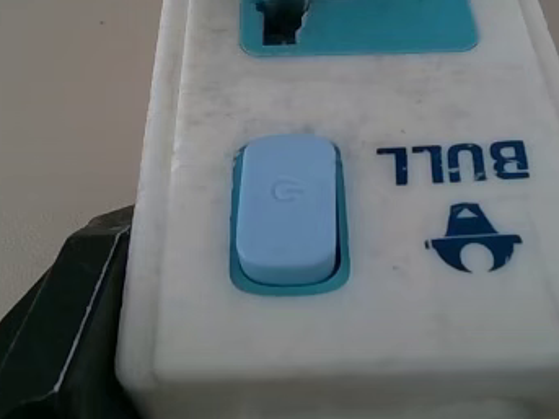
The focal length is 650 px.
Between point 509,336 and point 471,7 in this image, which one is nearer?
point 509,336

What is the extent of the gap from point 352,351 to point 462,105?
3.5 cm

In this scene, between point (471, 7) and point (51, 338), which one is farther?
point (471, 7)

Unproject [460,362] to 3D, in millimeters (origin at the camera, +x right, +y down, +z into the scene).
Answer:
(18, 15, 65)

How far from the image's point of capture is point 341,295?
0.069m

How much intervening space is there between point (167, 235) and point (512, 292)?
3.8cm

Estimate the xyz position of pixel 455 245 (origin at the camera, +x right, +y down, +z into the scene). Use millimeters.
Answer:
(20, 4, 71)

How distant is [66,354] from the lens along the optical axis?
2.55 inches

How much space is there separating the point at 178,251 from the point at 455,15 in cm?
5.1

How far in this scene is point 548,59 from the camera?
8.4cm

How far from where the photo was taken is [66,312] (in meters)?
0.070

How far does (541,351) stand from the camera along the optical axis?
0.065 m

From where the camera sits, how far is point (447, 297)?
0.068m

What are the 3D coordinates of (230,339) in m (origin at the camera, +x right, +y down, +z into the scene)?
(-0.005, 0.013, 0.067)

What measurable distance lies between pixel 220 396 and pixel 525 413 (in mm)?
34

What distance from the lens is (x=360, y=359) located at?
66 millimetres

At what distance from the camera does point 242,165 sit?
74 millimetres

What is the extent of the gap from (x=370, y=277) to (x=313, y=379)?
0.040 ft

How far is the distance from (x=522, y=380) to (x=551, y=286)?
1.0 cm

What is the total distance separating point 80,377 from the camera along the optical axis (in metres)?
0.063
